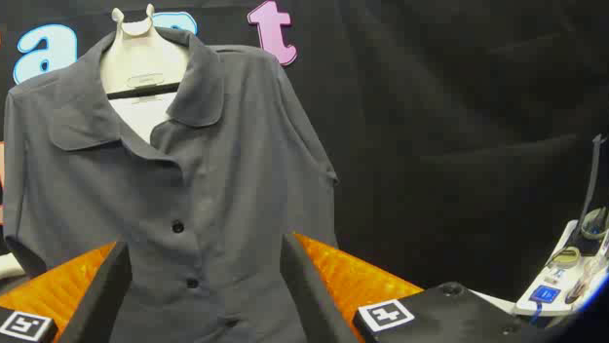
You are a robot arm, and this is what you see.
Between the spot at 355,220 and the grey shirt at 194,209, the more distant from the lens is the spot at 355,220.
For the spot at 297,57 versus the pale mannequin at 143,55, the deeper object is the spot at 297,57.
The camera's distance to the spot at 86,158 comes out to 36.0 cm.
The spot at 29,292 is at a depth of 7.6 cm.
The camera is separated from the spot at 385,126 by 140.5 cm.
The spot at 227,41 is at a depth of 113.8 cm.
